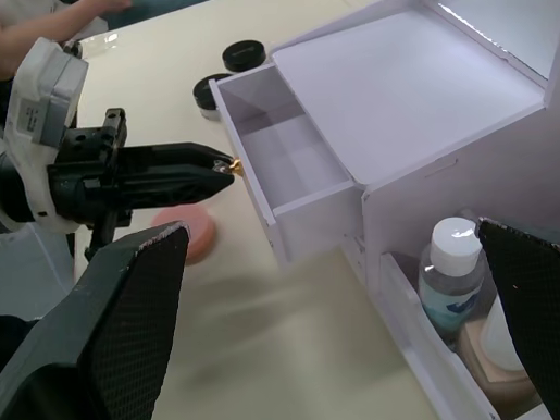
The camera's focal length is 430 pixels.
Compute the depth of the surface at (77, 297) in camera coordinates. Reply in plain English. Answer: Approximately 3 inches.
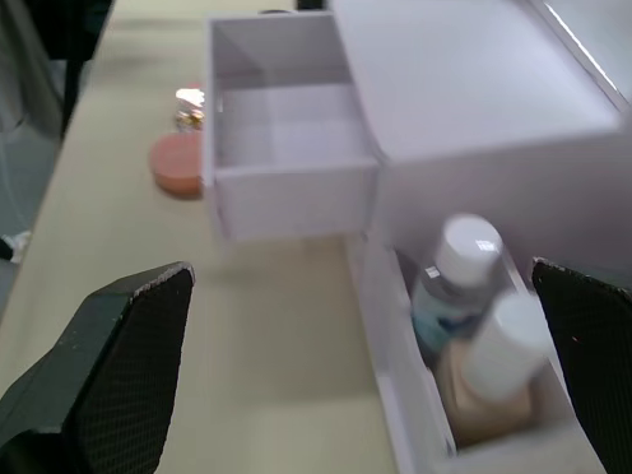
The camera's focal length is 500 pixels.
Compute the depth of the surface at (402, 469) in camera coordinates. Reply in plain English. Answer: Approximately 10 inches.
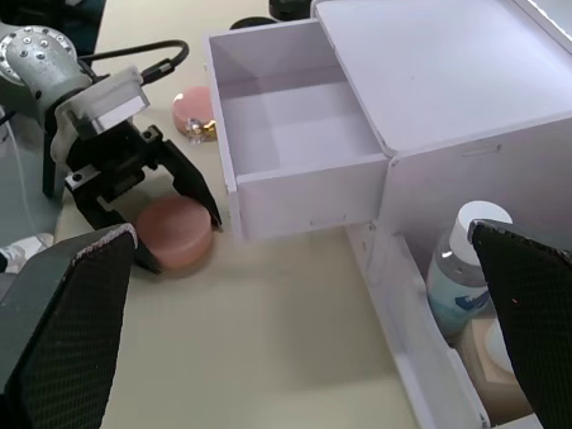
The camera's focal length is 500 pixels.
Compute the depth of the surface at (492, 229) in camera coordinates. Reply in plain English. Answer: Approximately 4 inches.
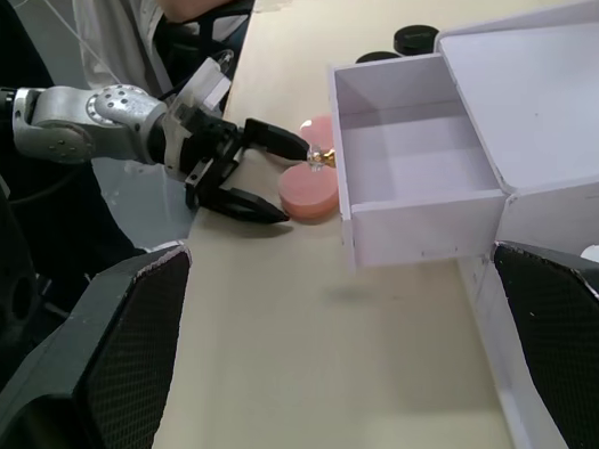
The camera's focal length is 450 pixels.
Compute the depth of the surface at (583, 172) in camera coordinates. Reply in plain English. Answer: Approximately 8 inches.
